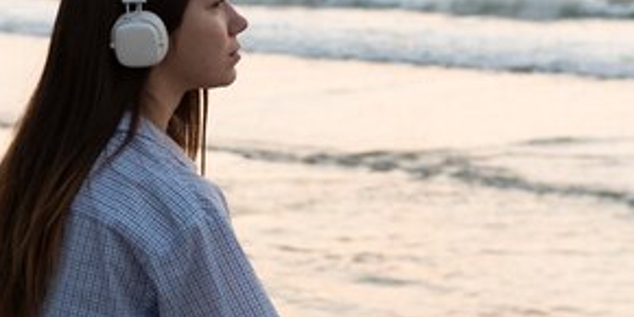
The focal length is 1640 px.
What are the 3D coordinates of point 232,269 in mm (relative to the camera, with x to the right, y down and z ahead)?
(-114, 151, 2234)

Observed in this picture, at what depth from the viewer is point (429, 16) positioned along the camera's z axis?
81.2 ft

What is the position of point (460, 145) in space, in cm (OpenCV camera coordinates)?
(100, -9, 1138)

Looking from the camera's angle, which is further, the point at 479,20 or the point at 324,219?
the point at 479,20

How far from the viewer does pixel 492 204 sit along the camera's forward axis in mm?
8930

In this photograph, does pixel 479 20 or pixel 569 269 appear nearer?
pixel 569 269

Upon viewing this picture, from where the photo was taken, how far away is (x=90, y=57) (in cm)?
229

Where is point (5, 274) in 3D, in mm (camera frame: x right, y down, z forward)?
(-442, 165, 2361)

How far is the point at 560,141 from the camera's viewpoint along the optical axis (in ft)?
37.5

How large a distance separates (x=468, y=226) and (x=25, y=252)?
6.13 meters

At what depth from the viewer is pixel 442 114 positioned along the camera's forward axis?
13.2 metres

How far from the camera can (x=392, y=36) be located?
2119cm

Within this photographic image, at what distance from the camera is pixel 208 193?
2245 millimetres

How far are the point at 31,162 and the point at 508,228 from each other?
6.06 metres

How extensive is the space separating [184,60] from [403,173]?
305 inches

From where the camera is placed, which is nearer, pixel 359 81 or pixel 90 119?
pixel 90 119

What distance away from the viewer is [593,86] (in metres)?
15.5

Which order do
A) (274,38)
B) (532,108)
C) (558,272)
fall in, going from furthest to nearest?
(274,38)
(532,108)
(558,272)

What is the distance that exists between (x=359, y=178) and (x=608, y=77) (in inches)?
276

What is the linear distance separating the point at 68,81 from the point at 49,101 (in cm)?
4

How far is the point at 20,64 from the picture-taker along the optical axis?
18562mm

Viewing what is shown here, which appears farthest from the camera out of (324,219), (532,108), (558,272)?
(532,108)

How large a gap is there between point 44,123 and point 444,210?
6528 mm
